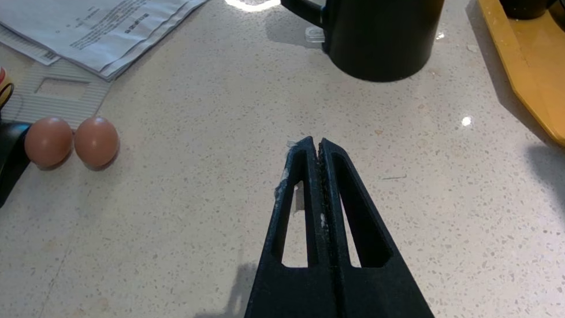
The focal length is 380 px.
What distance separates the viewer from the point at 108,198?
0.392 m

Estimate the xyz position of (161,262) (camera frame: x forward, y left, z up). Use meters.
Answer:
(0.352, 0.114, -0.098)

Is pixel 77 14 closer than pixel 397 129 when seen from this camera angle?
No

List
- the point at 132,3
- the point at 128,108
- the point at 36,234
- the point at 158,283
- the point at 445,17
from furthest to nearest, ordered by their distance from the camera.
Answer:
the point at 132,3 → the point at 445,17 → the point at 128,108 → the point at 36,234 → the point at 158,283

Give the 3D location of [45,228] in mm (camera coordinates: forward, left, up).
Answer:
(379, 242, -71)

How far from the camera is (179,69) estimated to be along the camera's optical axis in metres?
0.490

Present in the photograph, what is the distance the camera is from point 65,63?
19.58 inches

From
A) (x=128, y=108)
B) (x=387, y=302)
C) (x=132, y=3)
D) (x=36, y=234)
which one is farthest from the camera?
(x=132, y=3)

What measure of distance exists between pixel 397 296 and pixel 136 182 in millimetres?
368

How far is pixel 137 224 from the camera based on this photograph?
0.375 m

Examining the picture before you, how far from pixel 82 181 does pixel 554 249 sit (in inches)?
18.61

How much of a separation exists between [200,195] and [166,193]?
0.036 metres

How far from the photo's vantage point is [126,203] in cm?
38.8

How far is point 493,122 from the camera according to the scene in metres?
0.416

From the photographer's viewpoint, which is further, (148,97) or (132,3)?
(132,3)

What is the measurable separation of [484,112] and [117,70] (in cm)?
44.4

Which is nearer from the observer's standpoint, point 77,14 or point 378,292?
point 378,292

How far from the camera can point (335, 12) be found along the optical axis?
1.376ft

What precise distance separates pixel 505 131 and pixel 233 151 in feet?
0.974

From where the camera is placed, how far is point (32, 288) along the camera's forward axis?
0.346 metres

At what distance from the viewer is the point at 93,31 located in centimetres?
53.0

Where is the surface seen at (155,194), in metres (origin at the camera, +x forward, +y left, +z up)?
(0.391, 0.133, -0.037)

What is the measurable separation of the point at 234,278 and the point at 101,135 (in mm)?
207
